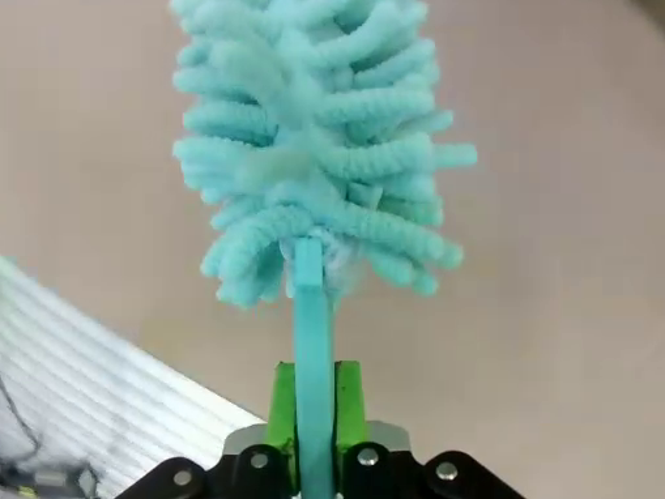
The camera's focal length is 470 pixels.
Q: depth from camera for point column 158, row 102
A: 11.8 inches
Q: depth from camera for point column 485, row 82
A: 11.5 inches
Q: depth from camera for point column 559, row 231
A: 12.6 inches
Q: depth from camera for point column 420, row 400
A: 14.2 inches
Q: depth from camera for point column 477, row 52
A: 11.3 inches
